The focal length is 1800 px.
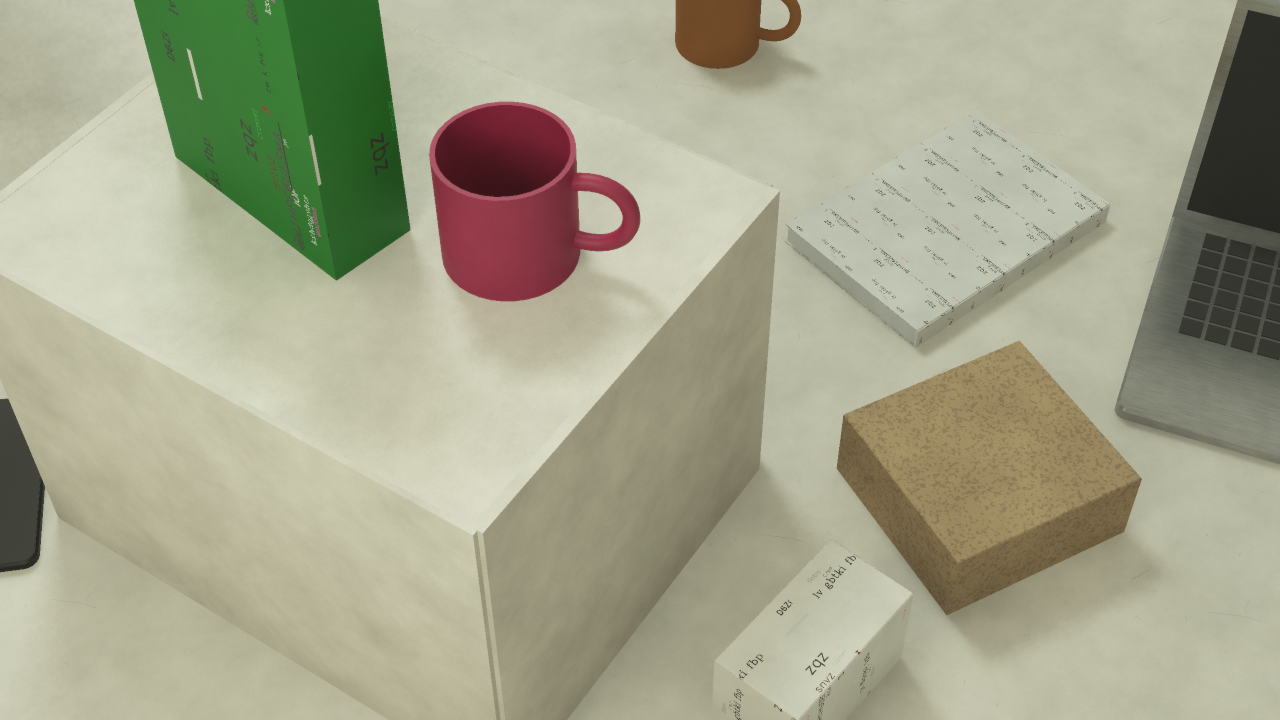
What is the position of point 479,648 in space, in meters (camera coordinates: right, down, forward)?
(-0.088, 0.158, 0.985)

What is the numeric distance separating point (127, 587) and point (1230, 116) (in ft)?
2.824

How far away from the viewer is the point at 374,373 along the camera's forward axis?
0.971 m

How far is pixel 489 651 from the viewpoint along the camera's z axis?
0.984 m

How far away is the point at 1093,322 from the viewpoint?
135.4 centimetres

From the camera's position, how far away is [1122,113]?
1.509 meters

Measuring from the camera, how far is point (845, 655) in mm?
1077

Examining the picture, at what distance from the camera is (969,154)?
144.8cm

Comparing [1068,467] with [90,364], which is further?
[1068,467]

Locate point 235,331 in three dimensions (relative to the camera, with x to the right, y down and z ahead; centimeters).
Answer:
(-22.2, -1.6, 99.1)

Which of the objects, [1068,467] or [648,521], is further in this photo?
[1068,467]

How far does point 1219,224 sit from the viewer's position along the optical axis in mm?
1402

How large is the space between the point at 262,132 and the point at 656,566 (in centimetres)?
38.2

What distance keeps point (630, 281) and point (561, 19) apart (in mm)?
638

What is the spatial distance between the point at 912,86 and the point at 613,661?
618mm

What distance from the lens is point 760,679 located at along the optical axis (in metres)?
1.067

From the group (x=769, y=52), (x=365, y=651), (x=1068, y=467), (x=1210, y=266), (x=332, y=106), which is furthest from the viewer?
(x=769, y=52)
